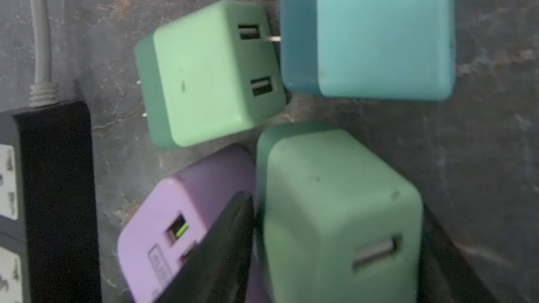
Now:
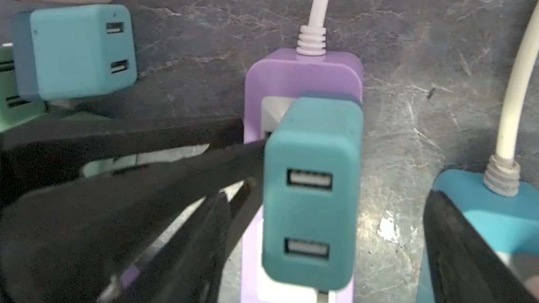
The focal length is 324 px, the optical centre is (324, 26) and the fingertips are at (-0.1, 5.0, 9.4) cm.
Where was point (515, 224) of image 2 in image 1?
out of view
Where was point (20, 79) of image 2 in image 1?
[288, 53]
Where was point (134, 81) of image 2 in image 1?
[454, 79]
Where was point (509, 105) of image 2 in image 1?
out of view
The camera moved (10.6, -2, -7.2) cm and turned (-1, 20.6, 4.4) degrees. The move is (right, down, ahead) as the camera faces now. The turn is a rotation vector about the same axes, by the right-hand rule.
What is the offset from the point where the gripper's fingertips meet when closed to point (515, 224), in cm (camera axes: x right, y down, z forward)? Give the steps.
Same point in image 1: out of view, so can't triangulate
Depth ≈ 12.4 cm
Right of the camera ≈ 7.4 cm
Down from the camera ≈ 7.1 cm
From the fingertips = (right, down, depth) - fingertips = (7.4, 7.1, 12.4) - (-0.1, 5.0, 9.4) = (7.5, 2.1, 3.0) cm
Would closing now pinch that exact spot? no
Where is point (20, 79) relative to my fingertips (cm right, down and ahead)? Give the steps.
Same point in image 1: (288, 53)
Lens distortion: small
Corrected for the turn = (288, 53) rotated by (1, -20.6, -4.4) degrees = (162, 58)
Shift in x = 162 - 20 = 142 px
Pixels from centre = 162 - 324 = -162 px
Depth = (focal length × move right - pixels from centre × move ahead) / shift = (324 × 10.6 - (-162) × (-7.2)) / 142 = (3434.4 - 1166.4) / 142 = 2268 / 142 = 16.0 cm
Right of the camera = (x - centre x) × depth / focal length = (20 - 324) × 16.0 / 324 = -15.0 cm
Down from the camera = (y - centre y) × depth / focal length = (79 - 26) × 16.0 / 324 = 2.6 cm
From the fingertips = (right, down, depth) - fingertips = (-15.0, 2.6, 16.0) - (-0.1, 5.0, 9.4) = (-14.9, -2.4, 6.6) cm
Would closing now pinch that exact spot? no
